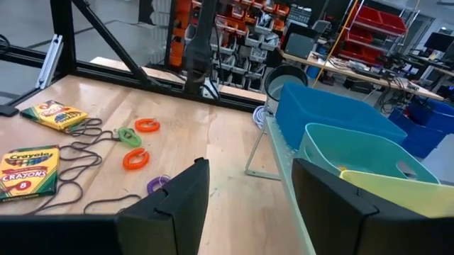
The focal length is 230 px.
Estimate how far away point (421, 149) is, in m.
2.721
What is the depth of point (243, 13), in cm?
208.2
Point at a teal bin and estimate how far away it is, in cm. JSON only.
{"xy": [339, 149], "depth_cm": 33.8}
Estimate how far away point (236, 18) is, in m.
2.114
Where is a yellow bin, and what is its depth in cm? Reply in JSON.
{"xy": [426, 197], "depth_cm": 25.6}
